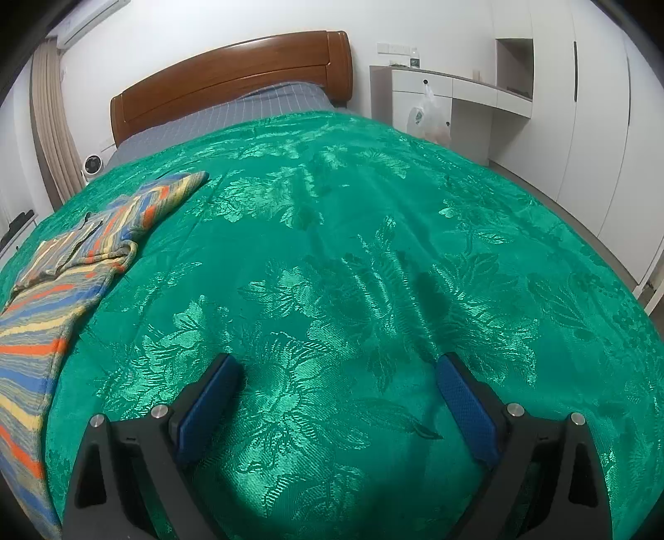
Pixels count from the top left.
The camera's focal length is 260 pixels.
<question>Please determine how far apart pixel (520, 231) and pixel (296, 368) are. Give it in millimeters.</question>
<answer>167 millimeters</answer>
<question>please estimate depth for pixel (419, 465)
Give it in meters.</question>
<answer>0.065 meters</answer>
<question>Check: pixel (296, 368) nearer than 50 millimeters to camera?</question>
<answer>no</answer>
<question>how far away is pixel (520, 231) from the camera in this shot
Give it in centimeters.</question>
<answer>14.3 centimeters</answer>
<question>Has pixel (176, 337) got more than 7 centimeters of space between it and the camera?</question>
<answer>yes</answer>
